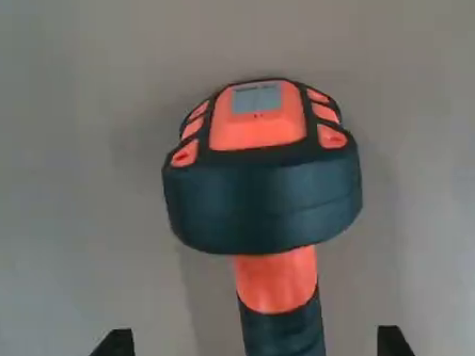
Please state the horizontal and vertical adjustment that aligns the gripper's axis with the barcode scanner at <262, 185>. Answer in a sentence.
Depth aside, aligning with the barcode scanner at <262, 185> needs a move of 0.00 m right and 0.06 m up.
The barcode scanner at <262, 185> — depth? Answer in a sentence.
The barcode scanner at <262, 185> has a depth from the camera of 0.13 m.
